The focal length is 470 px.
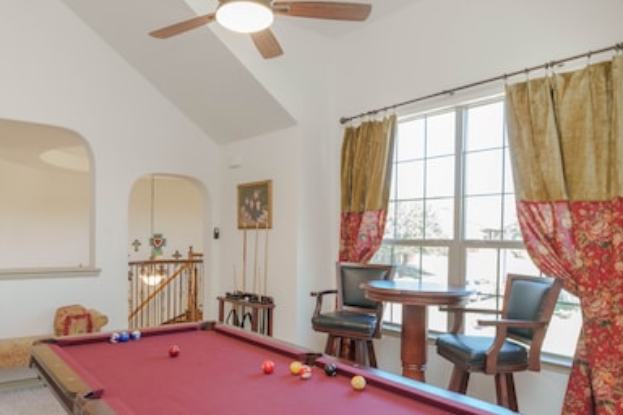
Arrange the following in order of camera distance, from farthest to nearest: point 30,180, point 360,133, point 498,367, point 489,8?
point 30,180, point 360,133, point 489,8, point 498,367

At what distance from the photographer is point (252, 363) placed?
2238mm

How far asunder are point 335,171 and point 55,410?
3.27 metres

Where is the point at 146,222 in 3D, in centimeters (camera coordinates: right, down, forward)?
(-340, 32, 929)

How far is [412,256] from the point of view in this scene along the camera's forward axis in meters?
4.20

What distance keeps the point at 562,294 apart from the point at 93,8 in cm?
443

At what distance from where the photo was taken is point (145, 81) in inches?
189

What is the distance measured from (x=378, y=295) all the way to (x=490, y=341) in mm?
752

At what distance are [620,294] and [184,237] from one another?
824 centimetres

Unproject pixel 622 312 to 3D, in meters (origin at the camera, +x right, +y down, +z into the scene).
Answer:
(1.69, 0.59, 2.84)

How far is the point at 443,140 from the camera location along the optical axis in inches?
160

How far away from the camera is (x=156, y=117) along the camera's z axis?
16.0 feet

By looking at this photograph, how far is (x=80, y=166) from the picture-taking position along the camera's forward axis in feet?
24.4

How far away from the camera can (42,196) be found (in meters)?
7.80

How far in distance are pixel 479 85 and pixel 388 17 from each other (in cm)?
116

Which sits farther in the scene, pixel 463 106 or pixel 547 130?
pixel 463 106

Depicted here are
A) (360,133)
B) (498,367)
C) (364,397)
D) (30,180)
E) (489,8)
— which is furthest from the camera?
(30,180)

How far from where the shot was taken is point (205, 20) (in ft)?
8.67

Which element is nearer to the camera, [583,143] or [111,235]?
[583,143]

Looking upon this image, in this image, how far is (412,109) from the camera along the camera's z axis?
4.15 meters

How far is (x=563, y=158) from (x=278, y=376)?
2276mm

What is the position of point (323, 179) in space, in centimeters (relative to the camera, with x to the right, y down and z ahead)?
(9, -27, 474)

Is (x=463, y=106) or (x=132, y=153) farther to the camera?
(x=132, y=153)
